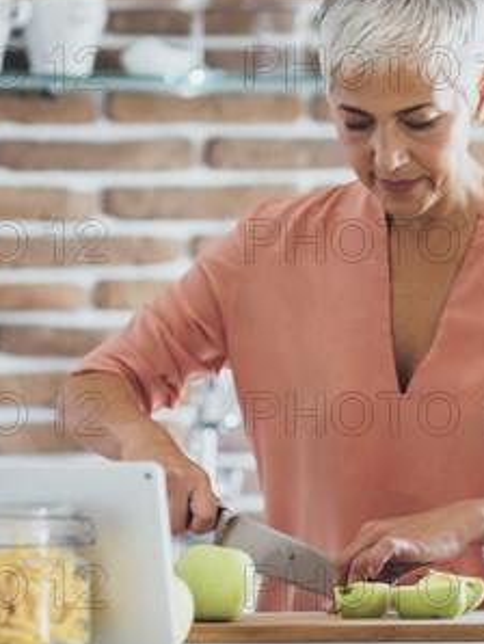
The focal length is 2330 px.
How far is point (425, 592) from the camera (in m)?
2.312
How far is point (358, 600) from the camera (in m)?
2.311
